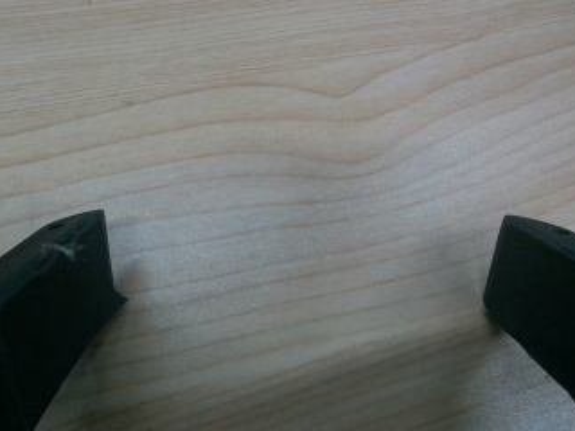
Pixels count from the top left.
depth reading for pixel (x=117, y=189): 10.8 cm
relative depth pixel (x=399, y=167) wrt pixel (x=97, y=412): 3.1 cm
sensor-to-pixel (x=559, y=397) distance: 9.2 cm
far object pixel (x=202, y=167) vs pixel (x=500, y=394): pixel (x=202, y=167)
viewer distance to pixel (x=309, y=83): 12.8 cm
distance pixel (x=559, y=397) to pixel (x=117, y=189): 12.1 cm
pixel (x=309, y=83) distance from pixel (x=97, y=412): 10.9 cm
